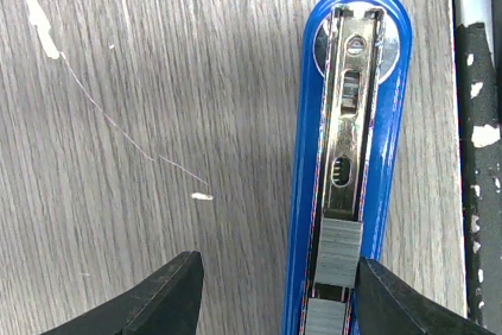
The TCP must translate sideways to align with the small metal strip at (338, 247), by 0.020 m right.
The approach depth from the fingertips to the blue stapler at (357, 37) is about 0.045 m.
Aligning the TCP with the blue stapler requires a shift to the right.
